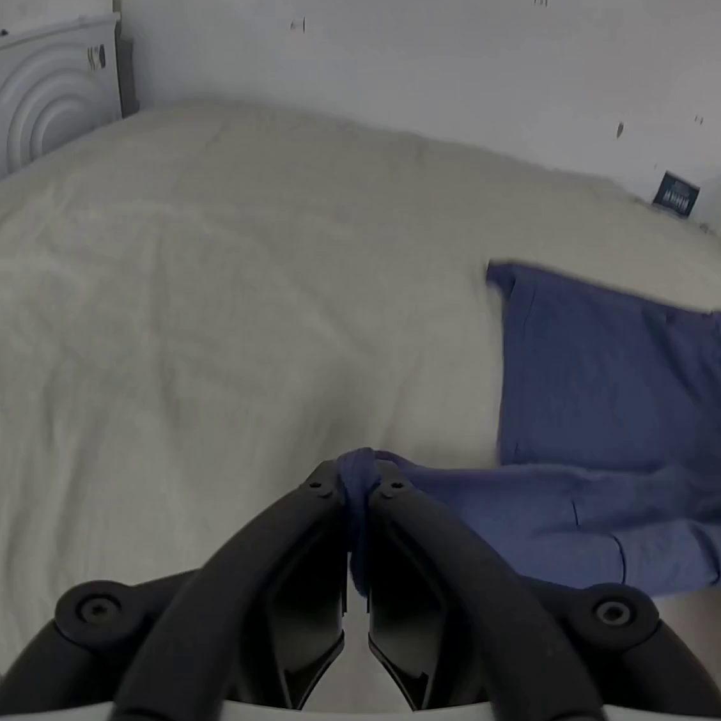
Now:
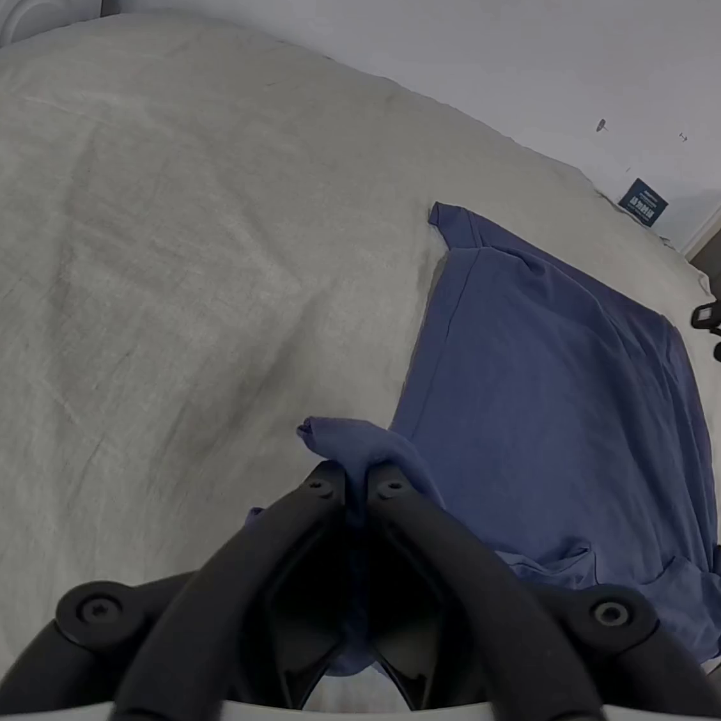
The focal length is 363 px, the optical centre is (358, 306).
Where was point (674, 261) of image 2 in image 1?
[718, 248]
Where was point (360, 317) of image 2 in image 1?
[447, 389]
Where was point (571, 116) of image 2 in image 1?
[589, 129]
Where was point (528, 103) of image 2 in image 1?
[546, 126]
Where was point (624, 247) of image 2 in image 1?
[669, 250]
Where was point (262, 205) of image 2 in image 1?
[336, 298]
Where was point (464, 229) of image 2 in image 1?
[521, 281]
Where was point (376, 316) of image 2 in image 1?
[460, 386]
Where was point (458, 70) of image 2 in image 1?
[474, 109]
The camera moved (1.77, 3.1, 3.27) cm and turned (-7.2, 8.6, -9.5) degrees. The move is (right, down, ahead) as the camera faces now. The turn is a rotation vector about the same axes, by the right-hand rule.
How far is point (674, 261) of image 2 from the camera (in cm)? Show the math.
Match in image 1: (718, 248)
Lens distortion: too large to triangulate
Depth by eye ~ 81.6 cm
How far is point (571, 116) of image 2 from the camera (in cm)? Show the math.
Match in image 1: (589, 129)
Lens distortion: too large to triangulate
Depth by eye ~ 84.6 cm
